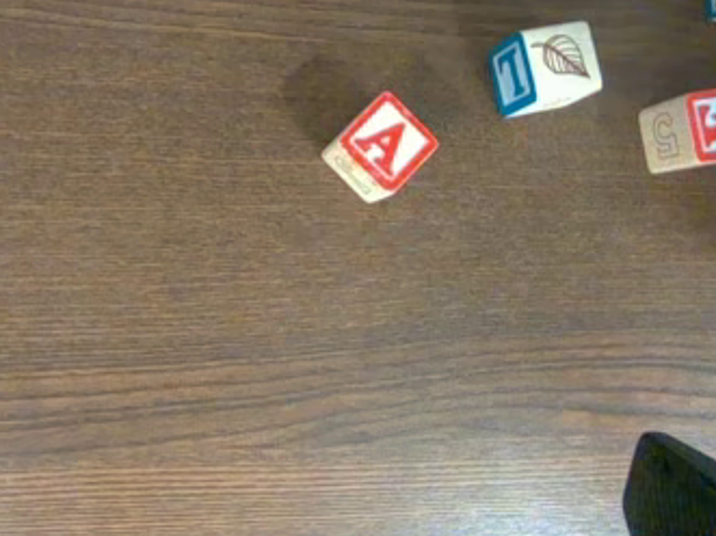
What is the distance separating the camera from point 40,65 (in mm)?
267

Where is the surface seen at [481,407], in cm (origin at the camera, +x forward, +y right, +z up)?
(31.1, 5.2, -5.9)

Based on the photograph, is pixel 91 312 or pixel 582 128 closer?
pixel 91 312

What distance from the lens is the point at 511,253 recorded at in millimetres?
317

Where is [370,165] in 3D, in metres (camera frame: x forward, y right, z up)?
(0.270, 0.004, 0.040)

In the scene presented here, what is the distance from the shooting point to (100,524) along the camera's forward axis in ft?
0.886

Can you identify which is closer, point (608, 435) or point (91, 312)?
point (91, 312)

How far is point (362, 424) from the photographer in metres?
0.298

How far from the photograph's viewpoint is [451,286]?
309 mm

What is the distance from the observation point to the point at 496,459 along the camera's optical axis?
0.313 meters

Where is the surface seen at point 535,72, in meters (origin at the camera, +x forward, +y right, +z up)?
(0.287, 0.071, 0.079)

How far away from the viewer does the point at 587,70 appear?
293mm

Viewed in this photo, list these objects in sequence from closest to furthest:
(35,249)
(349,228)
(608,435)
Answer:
(35,249) < (349,228) < (608,435)

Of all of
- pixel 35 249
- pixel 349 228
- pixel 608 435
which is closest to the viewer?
pixel 35 249

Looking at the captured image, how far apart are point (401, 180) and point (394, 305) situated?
5.8 cm

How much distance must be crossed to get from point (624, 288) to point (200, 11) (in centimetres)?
22.3

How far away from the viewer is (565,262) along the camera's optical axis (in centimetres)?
32.3

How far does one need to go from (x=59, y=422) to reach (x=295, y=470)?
96 millimetres

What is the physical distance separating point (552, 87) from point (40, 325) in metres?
0.225

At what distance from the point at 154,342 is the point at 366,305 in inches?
3.49

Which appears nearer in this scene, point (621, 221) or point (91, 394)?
point (91, 394)

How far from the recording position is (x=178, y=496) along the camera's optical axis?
278 millimetres

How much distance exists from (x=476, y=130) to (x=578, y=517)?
17.5cm
